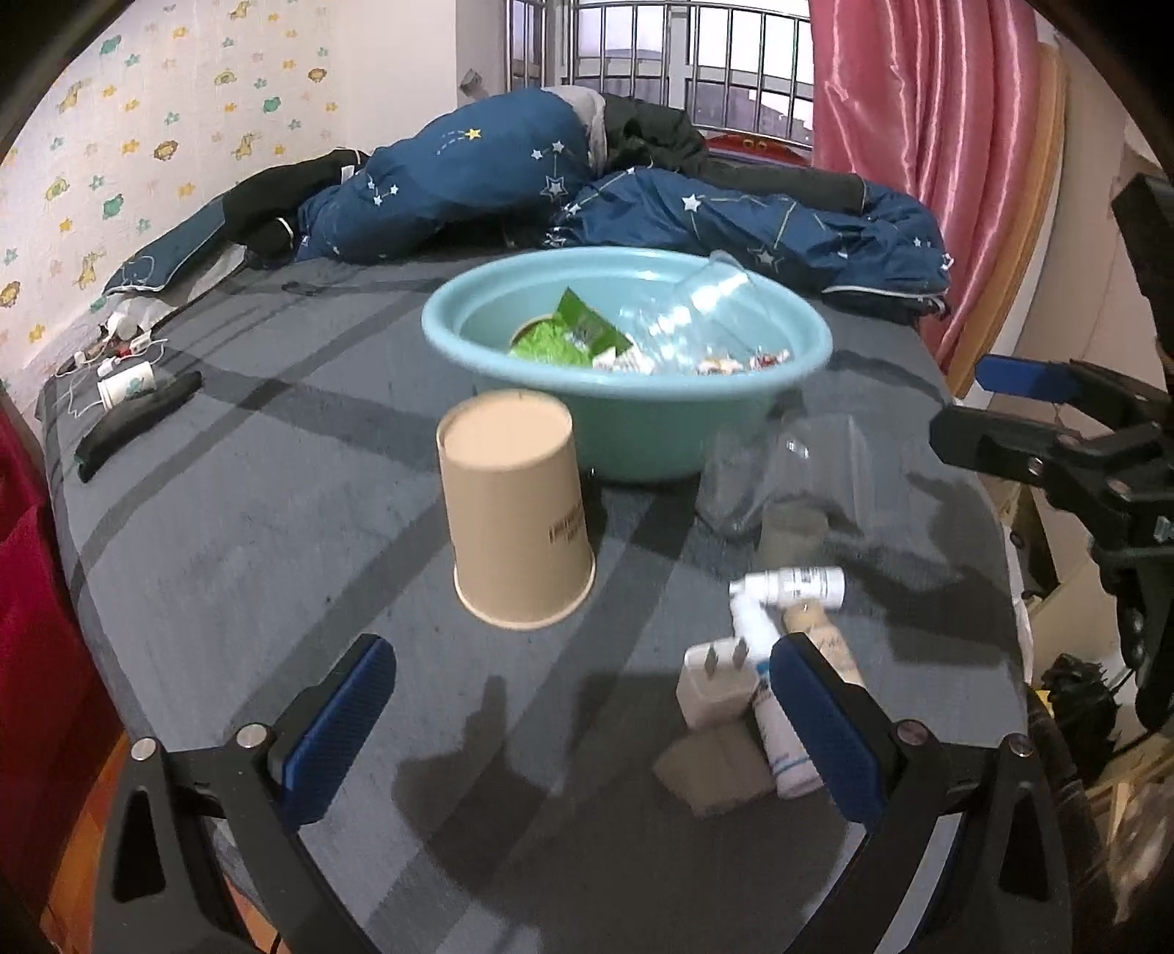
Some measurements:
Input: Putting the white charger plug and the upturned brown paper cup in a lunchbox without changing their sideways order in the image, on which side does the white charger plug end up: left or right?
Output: Right
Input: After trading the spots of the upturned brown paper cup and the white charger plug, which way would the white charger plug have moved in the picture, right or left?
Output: Left
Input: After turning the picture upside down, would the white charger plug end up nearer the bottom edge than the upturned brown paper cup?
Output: No
